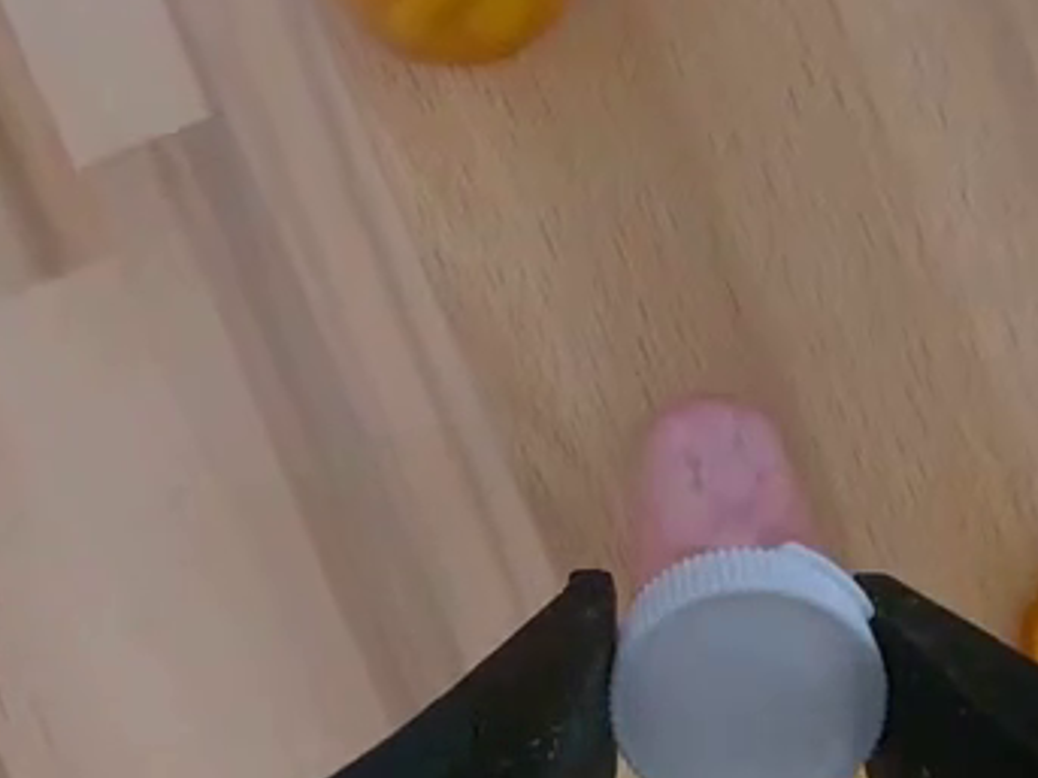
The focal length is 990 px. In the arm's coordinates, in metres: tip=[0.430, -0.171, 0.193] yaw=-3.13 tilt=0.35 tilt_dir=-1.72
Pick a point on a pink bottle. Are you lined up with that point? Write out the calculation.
Pink bottle: at (706, 476)
Where the gripper would land: (749, 606)
Offset right in the picture: about -0.001 m
Offset up in the picture: about 0.013 m
Picture right, in the arm's axes = (cos(yaw), sin(yaw)) = (cos(-3.13), sin(-3.13)) = (-1.000, -0.012)
Picture up, in the arm's axes = (-sin(yaw), cos(yaw)) = (0.012, -1.000)
Move = offset right * picture right + offset up * picture up = -0.001 * (-1.000, -0.012) + 0.013 * (0.012, -1.000) = (0.001, -0.013) m
Target = tip + move = (0.430, -0.171) + (0.001, -0.013) = (0.431, -0.184) m
Distance to move = sqrt(0.001^2 + (-0.013)^2) = 0.013 m
Lined up (within 0.02 m)? 0.013 < 0.02, so yes
